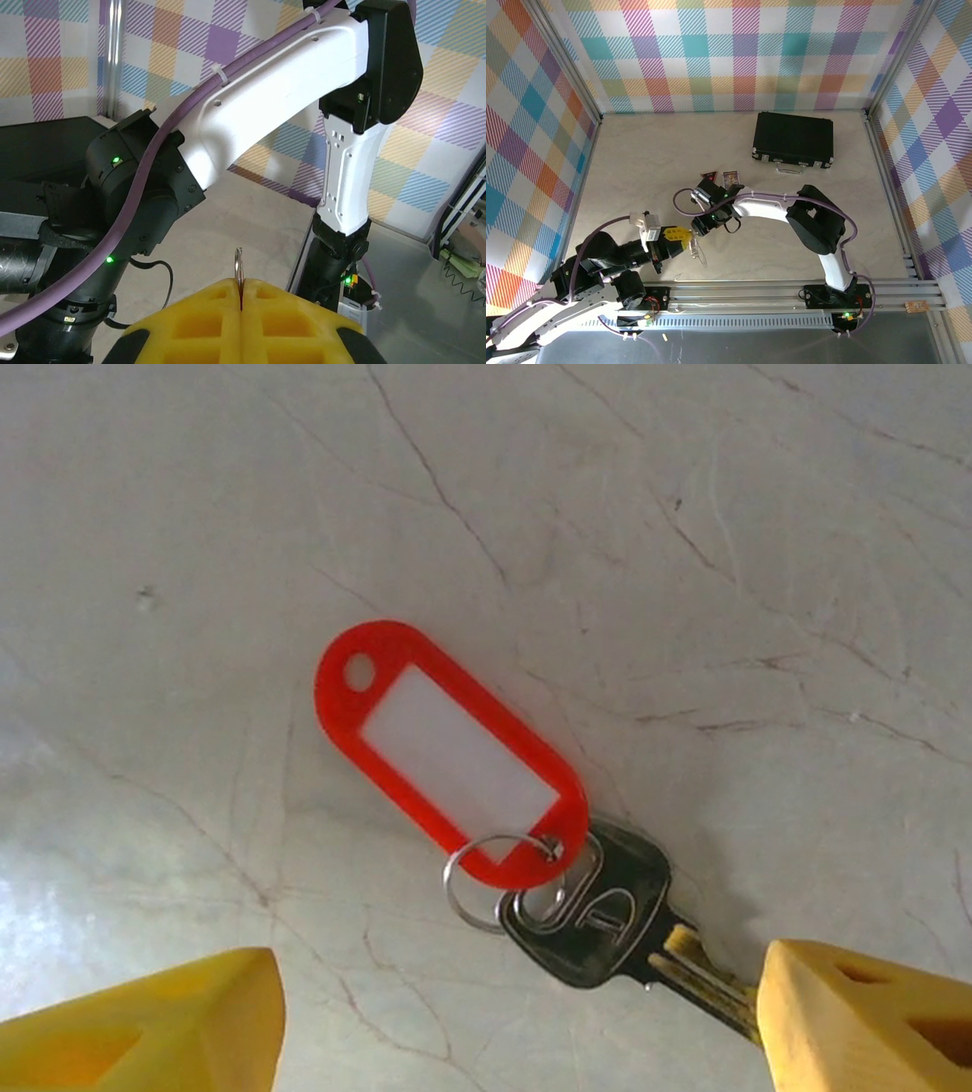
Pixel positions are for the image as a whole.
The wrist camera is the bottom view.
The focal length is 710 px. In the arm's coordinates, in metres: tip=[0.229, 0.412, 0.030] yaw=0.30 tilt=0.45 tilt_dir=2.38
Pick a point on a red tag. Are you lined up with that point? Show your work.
Red tag: pixel (452, 756)
Spot straight below the gripper: (540, 943)
Offset right in the image ≈ -0.013 m
Offset up in the image ≈ 0.028 m
Image right, in the arm's axes = (cos(yaw), sin(yaw)) = (cos(0.30), sin(0.30)) = (0.955, 0.296)
Image up, in the arm's axes = (-sin(yaw), cos(yaw)) = (-0.296, 0.955)
Move = offset right · image right + offset up · image up = -0.013 · (0.955, 0.296) + 0.028 · (-0.296, 0.955) = (-0.021, 0.023) m
Target = tip + move = (0.229, 0.412) + (-0.021, 0.023) = (0.208, 0.435) m
Distance to move = √((-0.021)² + 0.023²) = 0.031 m
Lined up (within 0.02 m)? 0.031 ≥ 0.02, so no
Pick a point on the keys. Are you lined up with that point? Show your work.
Keys: pixel (574, 917)
Spot straight below the gripper: (540, 943)
Offset right in the image ≈ 0.005 m
Offset up in the image ≈ 0.004 m
Image right, in the arm's axes = (cos(yaw), sin(yaw)) = (cos(0.30), sin(0.30)) = (0.955, 0.296)
Image up, in the arm's axes = (-sin(yaw), cos(yaw)) = (-0.296, 0.955)
Move = offset right · image right + offset up · image up = 0.005 · (0.955, 0.296) + 0.004 · (-0.296, 0.955) = (0.004, 0.005) m
Target = tip + move = (0.229, 0.412) + (0.004, 0.005) = (0.233, 0.417) m
Distance to move = √(0.004² + 0.005²) = 0.006 m
Lined up (within 0.02 m)? 0.006 < 0.02, so yes
